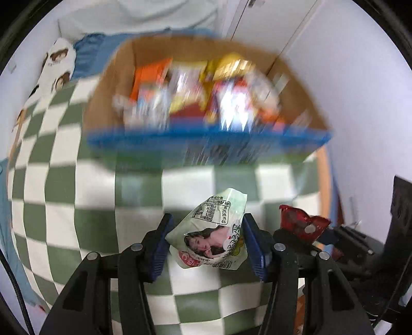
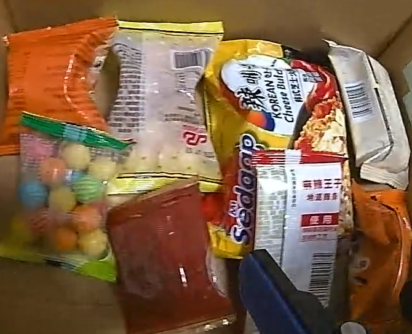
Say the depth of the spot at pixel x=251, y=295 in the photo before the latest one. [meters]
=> The camera sees the spot at pixel x=251, y=295 in the photo before the latest one at a depth of 0.214 meters.
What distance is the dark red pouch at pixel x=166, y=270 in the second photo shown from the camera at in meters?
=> From where the picture was taken, the dark red pouch at pixel x=166, y=270 in the second photo shown is about 0.205 meters away.
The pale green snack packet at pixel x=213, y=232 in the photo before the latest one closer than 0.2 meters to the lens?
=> Yes
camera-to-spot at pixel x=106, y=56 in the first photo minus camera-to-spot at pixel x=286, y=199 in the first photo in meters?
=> Relative to the camera, the spot at pixel x=106, y=56 in the first photo is deeper than the spot at pixel x=286, y=199 in the first photo by 0.420 meters.
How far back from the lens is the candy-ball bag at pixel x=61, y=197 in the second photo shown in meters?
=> From the look of it, the candy-ball bag at pixel x=61, y=197 in the second photo shown is 0.193 meters from the camera.
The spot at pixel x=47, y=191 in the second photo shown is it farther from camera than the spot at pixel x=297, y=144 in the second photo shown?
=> No
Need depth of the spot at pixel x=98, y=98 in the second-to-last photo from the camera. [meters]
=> The spot at pixel x=98, y=98 in the second-to-last photo sits 0.137 meters from the camera.
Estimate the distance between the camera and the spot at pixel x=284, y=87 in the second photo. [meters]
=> Relative to the camera, the spot at pixel x=284, y=87 in the second photo sits at a depth of 0.252 meters.
